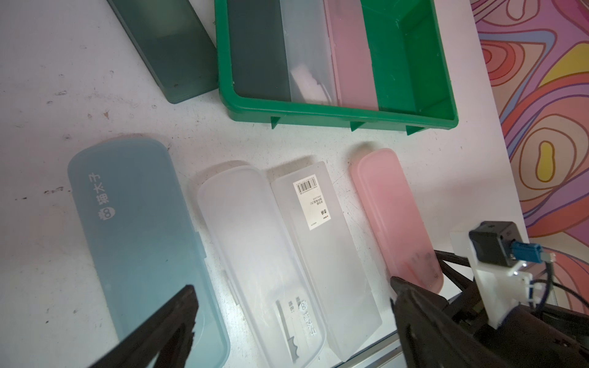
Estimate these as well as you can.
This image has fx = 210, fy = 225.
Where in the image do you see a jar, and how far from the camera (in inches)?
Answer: Not in view.
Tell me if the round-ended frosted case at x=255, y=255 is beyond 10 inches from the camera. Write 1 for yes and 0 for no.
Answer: 0
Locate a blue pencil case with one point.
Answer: x=140, y=242
